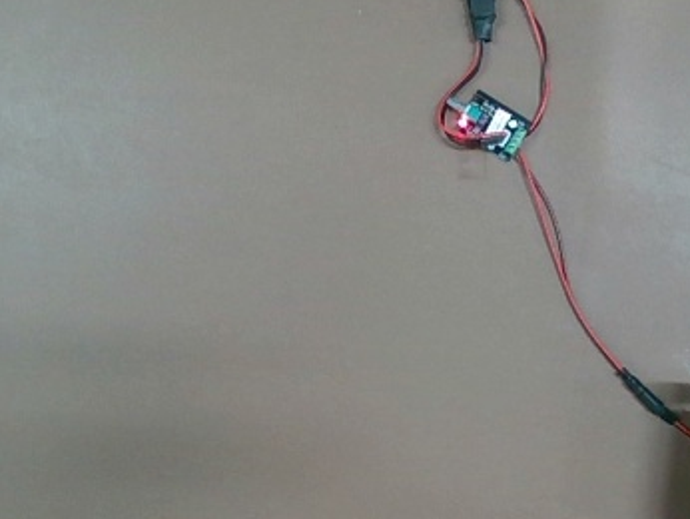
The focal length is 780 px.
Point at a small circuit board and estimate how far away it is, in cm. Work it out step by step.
Position in the image: (485, 118)
Edges: (465, 108), (521, 143)
Size in pixels = √((521 - 465)² + (143 - 108)²) = 66 px
Real size ≈ 5.0 cm
Distance from the camera = focal length · real size / size in pixels = 780 · 5.0 / 66 = 59.1 cm
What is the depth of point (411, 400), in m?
0.613
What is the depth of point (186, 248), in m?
0.598
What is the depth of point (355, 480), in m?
0.617
